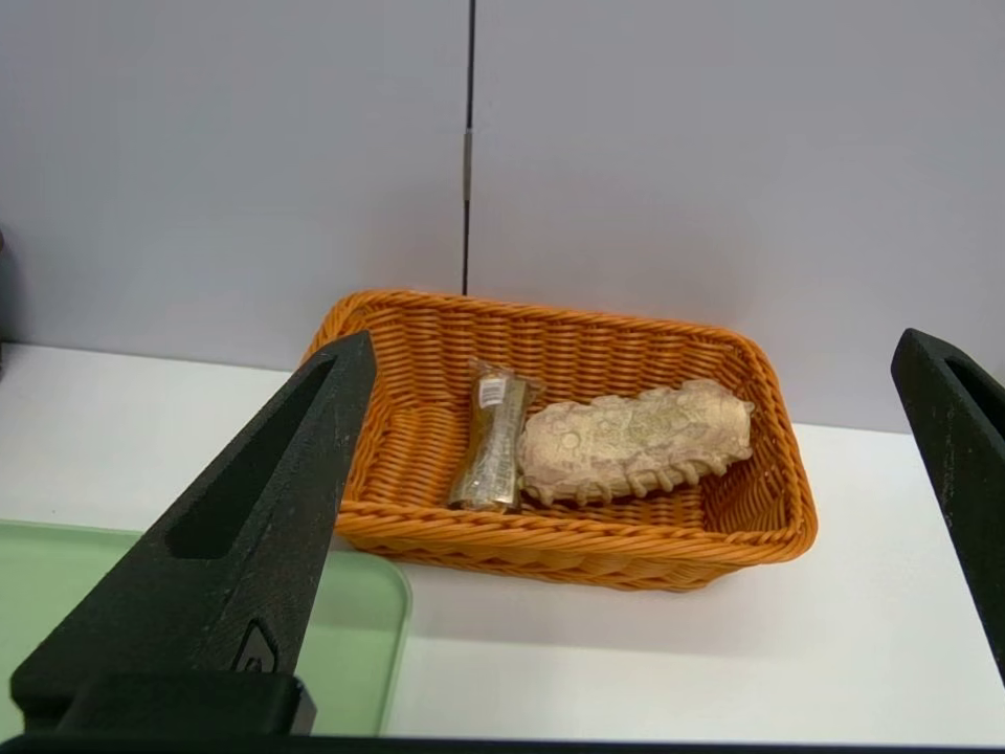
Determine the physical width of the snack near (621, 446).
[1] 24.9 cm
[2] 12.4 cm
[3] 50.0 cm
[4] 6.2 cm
4
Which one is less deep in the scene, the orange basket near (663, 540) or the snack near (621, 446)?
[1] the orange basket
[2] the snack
1
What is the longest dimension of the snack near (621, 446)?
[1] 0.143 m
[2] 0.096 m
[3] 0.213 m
1
